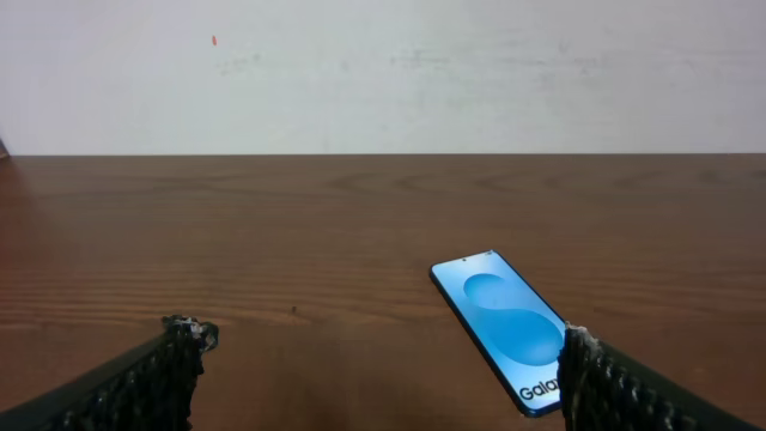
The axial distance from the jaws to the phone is 17cm.
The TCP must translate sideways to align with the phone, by 10cm to the right.
